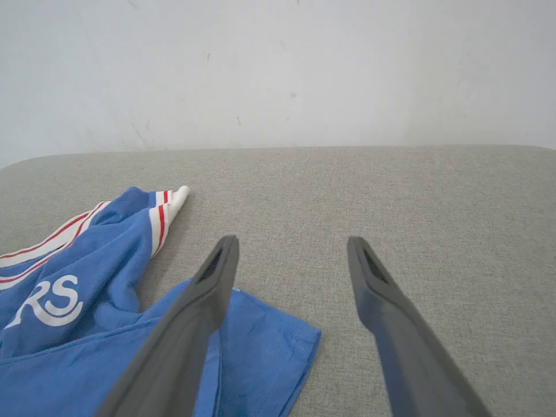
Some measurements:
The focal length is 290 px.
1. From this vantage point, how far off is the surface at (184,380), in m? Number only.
0.064
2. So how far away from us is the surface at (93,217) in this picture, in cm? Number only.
31.9
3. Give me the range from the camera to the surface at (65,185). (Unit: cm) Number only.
45.3
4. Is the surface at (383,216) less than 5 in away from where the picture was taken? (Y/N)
N
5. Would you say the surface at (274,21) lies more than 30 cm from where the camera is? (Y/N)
Y
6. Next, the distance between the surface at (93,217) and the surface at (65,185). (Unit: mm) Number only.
191
